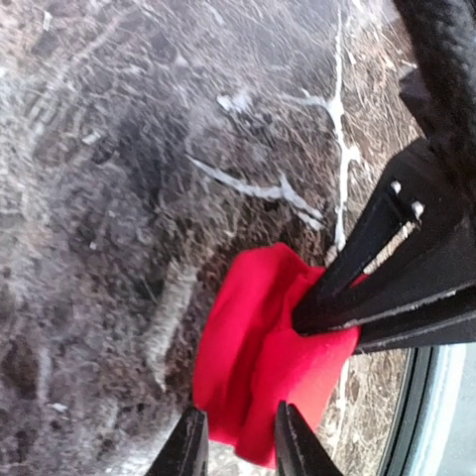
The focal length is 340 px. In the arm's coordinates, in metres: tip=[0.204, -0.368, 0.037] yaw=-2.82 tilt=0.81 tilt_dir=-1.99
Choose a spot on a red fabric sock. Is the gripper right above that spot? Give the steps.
Red fabric sock: at (254, 364)
Spot straight below the gripper: (212, 403)
Error right in the image: about 0.016 m
Error up in the image: about 0.011 m
Image right, in the arm's axes = (cos(yaw), sin(yaw)) = (cos(-2.82), sin(-2.82)) = (-0.949, -0.316)
Image up, in the arm's axes = (-sin(yaw), cos(yaw)) = (0.316, -0.949)
Move = error right * image right + error up * image up = 0.016 * (-0.949, -0.316) + 0.011 * (0.316, -0.949) = (-0.012, -0.015) m
New position = tip + move = (0.204, -0.368) + (-0.012, -0.015) = (0.192, -0.383) m
Length of the move = sqrt((-0.012)^2 + (-0.015)^2) = 0.019 m
Lined up (within 0.02 m)? 0.019 < 0.02, so yes
